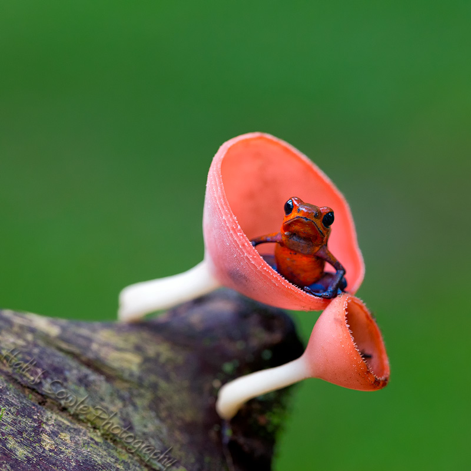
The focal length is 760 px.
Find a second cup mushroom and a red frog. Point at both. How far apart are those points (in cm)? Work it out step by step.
Second cup mushroom: at (322, 358), depth ≈ 13.6 cm
Red frog: at (305, 249), depth ≈ 13.9 cm
Gap in the image plane ≈ 2.0 cm
Depth gap = 13.9 - 13.6 = 0.3 cm
Total distance = √(gap in the image plane² + depth gap²) = √(2.0² + 0.3²) = 2.0 cm
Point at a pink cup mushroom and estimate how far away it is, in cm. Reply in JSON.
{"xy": [249, 217], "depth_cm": 15.5}
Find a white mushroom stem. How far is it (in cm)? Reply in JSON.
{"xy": [165, 292], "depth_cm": 16.6}
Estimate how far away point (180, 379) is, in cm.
16.4
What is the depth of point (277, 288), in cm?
13.4
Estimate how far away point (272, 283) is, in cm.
13.4
